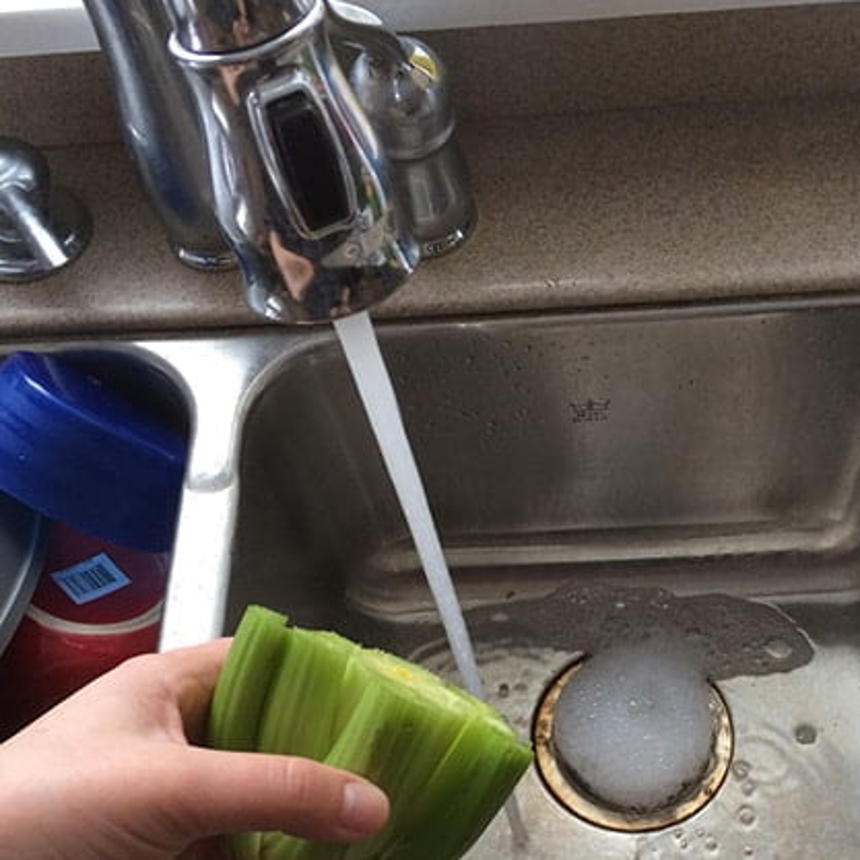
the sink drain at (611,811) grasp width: 11.0 cm
